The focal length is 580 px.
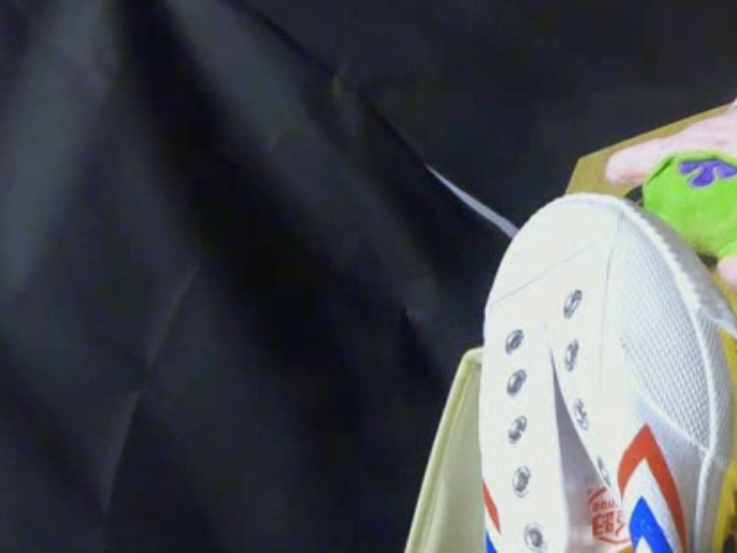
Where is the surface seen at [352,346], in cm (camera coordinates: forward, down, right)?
(94.8, 12.5, -2.9)

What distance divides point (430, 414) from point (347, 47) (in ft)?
2.318

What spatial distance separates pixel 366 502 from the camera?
0.880 m

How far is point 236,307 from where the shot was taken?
0.895 metres

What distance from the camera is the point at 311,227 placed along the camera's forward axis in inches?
38.58

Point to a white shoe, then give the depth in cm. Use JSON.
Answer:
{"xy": [602, 404], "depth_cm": 11.7}

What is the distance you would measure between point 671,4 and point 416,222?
1.860ft

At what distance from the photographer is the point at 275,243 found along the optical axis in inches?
37.37

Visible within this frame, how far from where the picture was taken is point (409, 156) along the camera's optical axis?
1040 millimetres

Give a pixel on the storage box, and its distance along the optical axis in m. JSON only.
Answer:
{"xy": [432, 546], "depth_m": 0.303}

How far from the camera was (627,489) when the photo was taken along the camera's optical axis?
10.4 centimetres

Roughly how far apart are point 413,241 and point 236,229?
30.2 cm

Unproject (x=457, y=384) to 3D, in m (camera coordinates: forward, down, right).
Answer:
(0.359, 0.076, 0.054)

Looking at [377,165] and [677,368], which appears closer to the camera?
[677,368]

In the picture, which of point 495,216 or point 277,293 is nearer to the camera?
point 277,293

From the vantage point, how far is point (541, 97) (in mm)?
862

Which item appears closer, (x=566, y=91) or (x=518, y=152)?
(x=566, y=91)

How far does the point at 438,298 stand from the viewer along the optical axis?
99.5 centimetres

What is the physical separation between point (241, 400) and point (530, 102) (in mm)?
683
